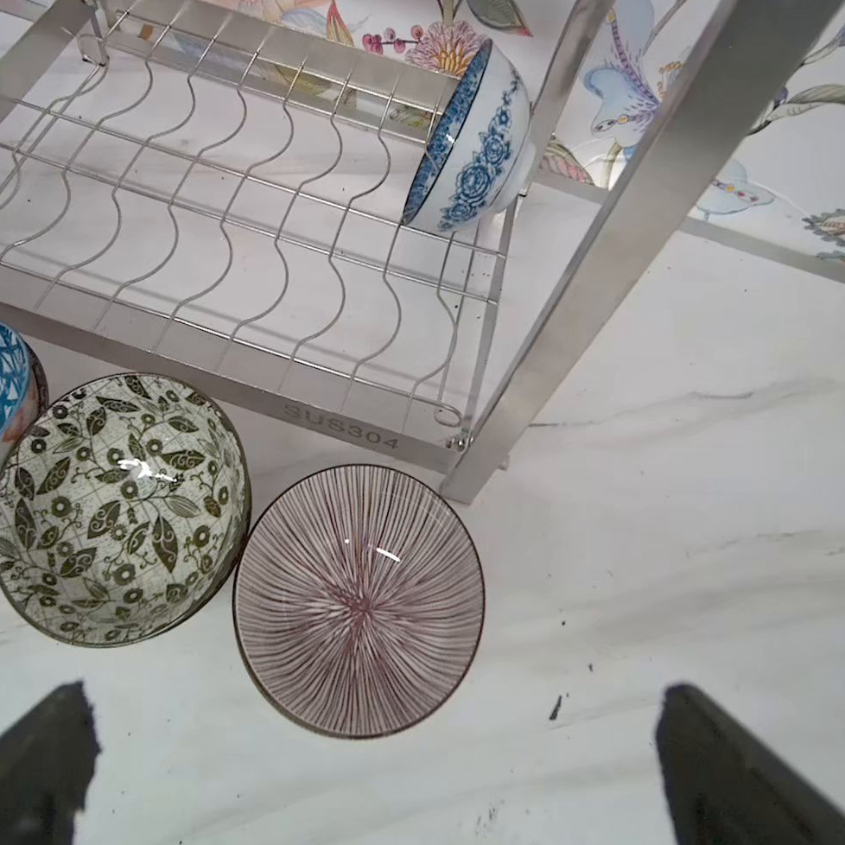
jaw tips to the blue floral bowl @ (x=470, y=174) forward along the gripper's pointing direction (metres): 0.296
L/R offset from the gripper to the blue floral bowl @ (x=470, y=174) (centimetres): right by 6.3
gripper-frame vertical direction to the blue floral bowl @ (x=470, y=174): up
